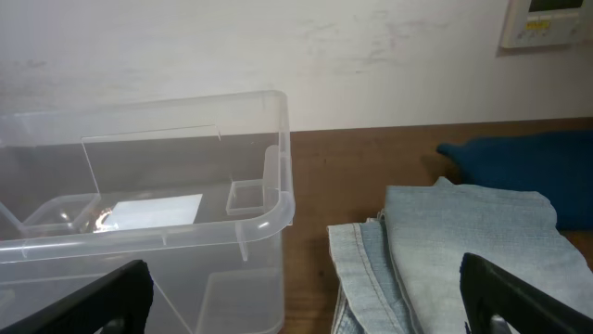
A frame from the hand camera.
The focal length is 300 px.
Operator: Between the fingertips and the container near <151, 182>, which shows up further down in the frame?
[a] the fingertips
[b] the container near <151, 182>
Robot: a
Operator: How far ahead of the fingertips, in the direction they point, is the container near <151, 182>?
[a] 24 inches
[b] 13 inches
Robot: b
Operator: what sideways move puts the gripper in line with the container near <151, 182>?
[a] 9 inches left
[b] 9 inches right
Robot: a
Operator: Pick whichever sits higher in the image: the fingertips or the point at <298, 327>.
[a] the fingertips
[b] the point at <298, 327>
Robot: a
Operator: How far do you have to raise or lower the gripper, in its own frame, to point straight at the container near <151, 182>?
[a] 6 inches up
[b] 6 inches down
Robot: b
